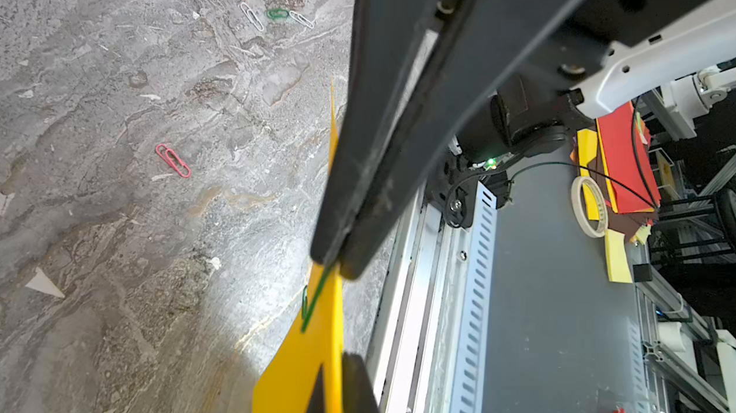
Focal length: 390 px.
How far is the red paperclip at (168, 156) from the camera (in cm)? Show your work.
Physical size ≈ 2.9 cm
Opposite edges: (157, 145), (189, 175)
Size in the image = √((189 − 157)² + (175 − 145)²) = 44 px
Depth = focal length × physical size ÷ size in the image = 390 × 2.9 ÷ 44 = 25.7 cm
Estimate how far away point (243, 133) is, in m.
0.305
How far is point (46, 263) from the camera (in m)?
0.211
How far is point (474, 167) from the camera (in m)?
0.449
